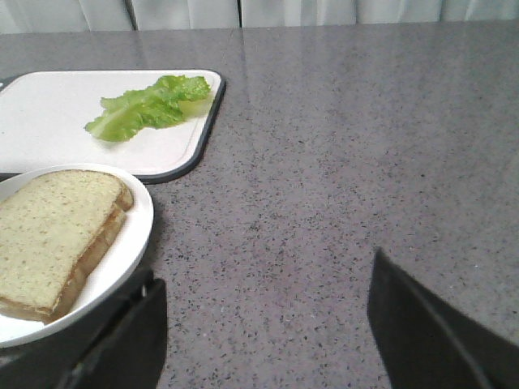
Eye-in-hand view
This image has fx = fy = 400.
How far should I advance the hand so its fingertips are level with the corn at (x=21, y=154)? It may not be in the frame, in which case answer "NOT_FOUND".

NOT_FOUND

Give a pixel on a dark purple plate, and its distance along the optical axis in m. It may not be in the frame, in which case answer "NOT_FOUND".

NOT_FOUND

The plate at (x=129, y=242) closer than 0.4 metres to the fingertips? It may not be in the frame, in which case answer "NOT_FOUND".

Yes.

